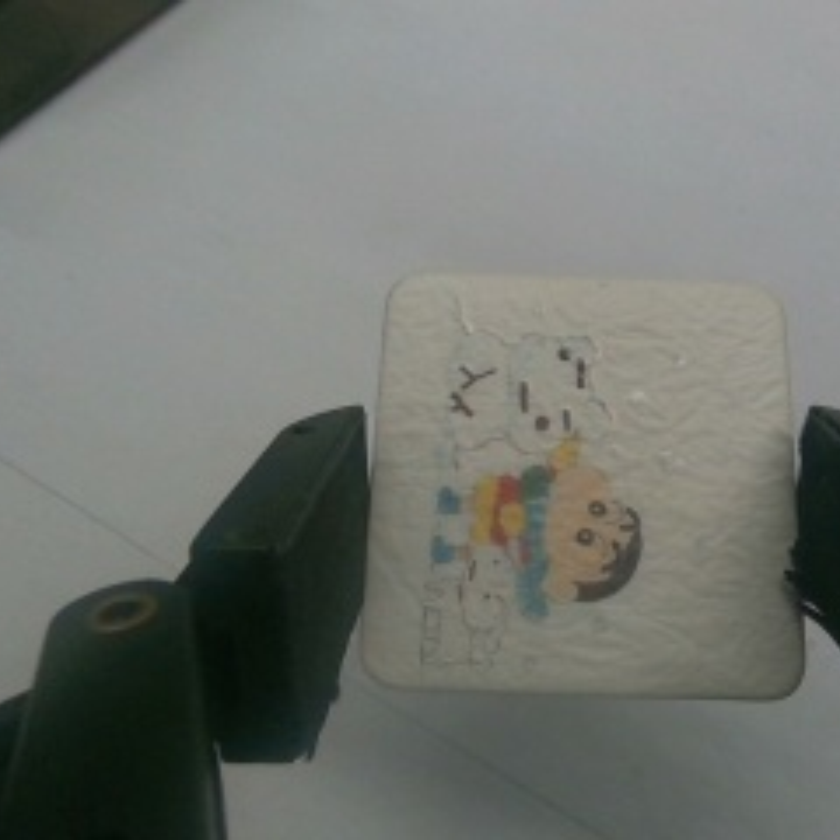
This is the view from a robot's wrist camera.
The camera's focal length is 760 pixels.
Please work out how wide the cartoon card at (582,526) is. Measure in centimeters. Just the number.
5.2
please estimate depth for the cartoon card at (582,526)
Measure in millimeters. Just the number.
92
